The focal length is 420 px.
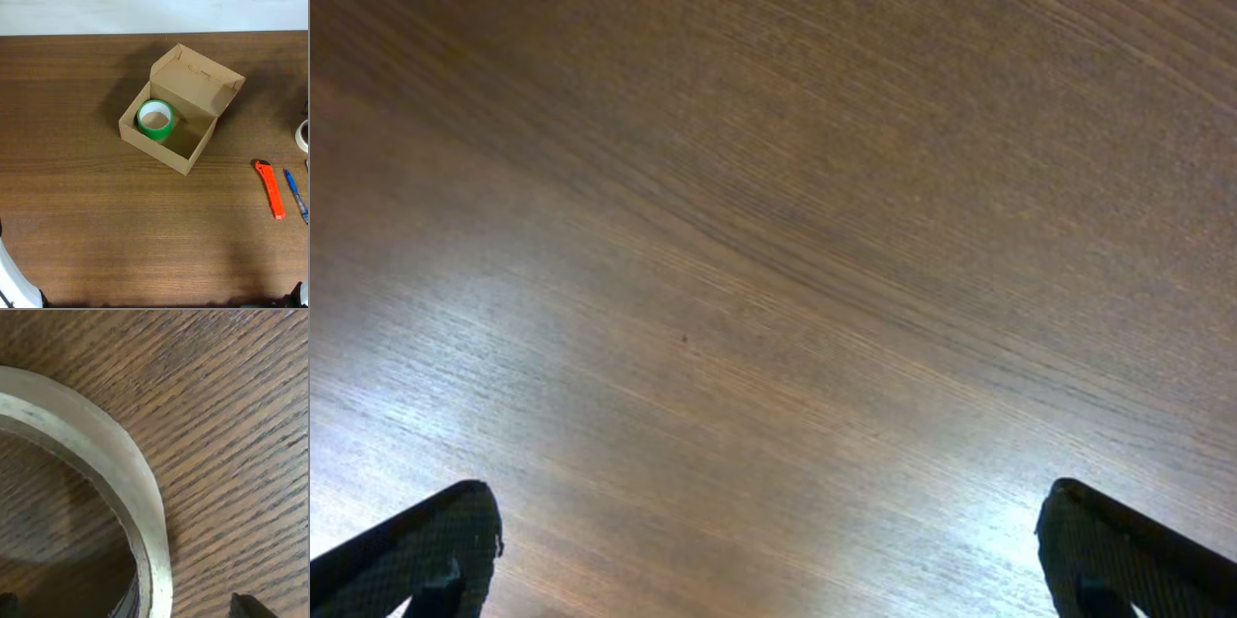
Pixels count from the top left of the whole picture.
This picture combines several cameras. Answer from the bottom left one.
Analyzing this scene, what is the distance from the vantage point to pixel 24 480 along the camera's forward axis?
10.5cm

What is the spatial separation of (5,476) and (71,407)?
0.03m

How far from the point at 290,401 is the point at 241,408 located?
12 mm

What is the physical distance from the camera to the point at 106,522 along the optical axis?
10.9cm

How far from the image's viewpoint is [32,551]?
11.2 centimetres

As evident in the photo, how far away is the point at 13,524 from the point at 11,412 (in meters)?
0.04

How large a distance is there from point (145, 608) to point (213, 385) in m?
0.05

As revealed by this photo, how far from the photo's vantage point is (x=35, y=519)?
0.11 metres

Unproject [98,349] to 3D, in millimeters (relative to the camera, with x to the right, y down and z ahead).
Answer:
(-13, -26, 95)

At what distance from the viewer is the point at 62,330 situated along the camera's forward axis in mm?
93

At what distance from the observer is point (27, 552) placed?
112 millimetres

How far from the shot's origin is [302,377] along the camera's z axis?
99 millimetres

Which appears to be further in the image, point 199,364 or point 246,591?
point 246,591

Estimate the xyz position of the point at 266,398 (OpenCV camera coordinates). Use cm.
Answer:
(2.6, -1.5, 10.0)

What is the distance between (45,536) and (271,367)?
71 millimetres

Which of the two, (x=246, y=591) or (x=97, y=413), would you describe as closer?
(x=97, y=413)

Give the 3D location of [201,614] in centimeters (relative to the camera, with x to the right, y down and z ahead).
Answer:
(1.3, 4.3, 12.1)

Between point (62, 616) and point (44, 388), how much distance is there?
0.07 metres

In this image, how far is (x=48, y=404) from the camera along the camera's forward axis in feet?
0.26

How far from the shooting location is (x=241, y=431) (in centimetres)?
10.3
